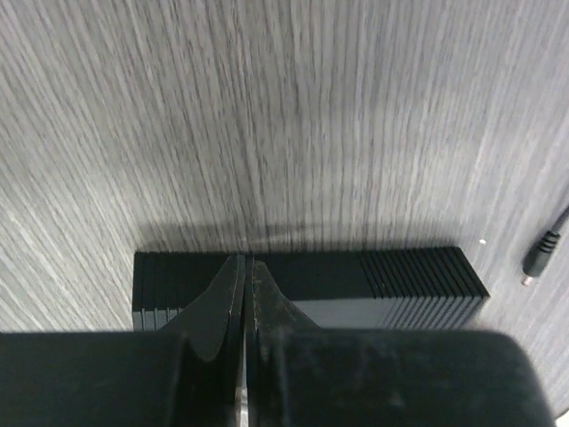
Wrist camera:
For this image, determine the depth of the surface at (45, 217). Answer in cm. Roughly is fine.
14 centimeters.
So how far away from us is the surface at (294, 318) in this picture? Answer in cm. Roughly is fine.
9 centimeters.
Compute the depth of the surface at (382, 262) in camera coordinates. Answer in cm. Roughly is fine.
18 centimeters.
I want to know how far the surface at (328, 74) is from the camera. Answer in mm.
125 millimeters.
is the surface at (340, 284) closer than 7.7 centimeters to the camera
Nope.
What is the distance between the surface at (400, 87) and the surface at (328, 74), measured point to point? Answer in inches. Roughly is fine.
1 inch.
